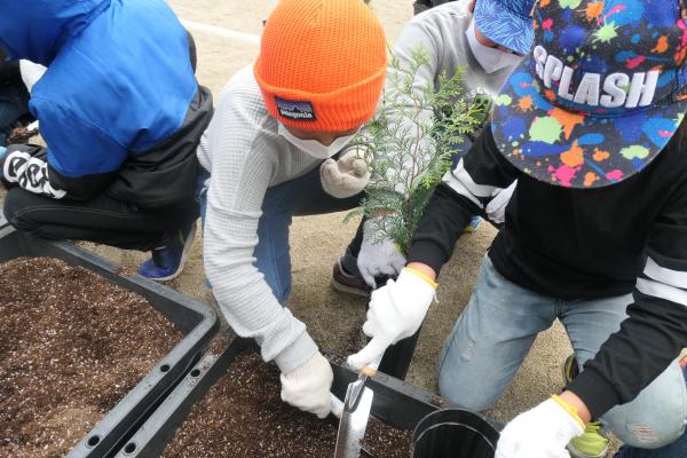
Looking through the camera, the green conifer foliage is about 113 centimeters away.
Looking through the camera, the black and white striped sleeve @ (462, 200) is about 120 centimeters away.
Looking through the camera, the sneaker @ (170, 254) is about 161 centimeters away.
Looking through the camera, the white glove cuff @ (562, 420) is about 94 centimeters away.
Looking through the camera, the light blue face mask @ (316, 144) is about 109 centimeters away.
